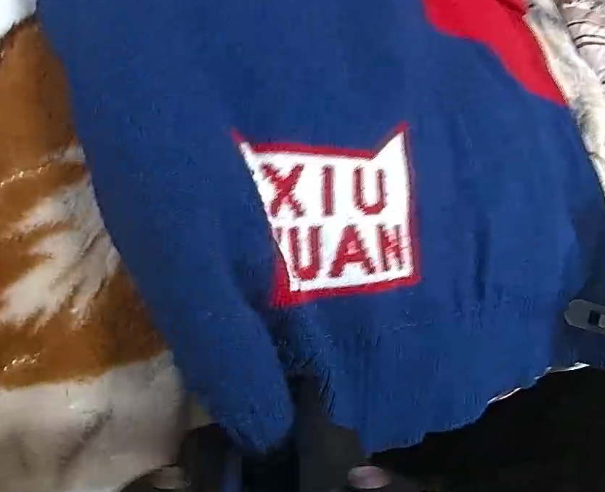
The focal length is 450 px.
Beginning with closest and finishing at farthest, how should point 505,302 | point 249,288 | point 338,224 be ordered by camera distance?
1. point 249,288
2. point 338,224
3. point 505,302

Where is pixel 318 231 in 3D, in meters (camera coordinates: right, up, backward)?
(0.005, 0.004, -0.132)

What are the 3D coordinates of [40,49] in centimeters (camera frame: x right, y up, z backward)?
(-6.9, 5.5, -9.8)

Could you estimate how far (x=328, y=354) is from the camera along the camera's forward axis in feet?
0.42

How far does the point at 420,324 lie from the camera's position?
155mm

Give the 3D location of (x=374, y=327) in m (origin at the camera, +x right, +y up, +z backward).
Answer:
(0.024, -0.026, -0.143)

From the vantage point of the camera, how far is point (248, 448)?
0.09 meters

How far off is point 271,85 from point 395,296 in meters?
0.08

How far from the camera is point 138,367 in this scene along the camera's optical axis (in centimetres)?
10.0

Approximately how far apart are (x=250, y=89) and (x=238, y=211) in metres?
0.04

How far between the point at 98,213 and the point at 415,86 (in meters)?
0.13

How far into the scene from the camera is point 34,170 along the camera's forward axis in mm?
93

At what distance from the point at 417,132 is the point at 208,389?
0.12 meters

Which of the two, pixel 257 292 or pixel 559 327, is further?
pixel 559 327

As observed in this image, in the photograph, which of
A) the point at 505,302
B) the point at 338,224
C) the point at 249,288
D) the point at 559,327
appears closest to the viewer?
the point at 249,288

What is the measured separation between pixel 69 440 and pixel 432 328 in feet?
0.41

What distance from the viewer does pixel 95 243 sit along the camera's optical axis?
100 millimetres

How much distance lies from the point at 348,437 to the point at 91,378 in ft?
0.20

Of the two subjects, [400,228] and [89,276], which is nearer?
[89,276]

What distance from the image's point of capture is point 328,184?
13.5 cm

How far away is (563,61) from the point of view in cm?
40.4

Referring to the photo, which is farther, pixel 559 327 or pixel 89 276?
pixel 559 327

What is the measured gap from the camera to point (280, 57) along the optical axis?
0.13 metres
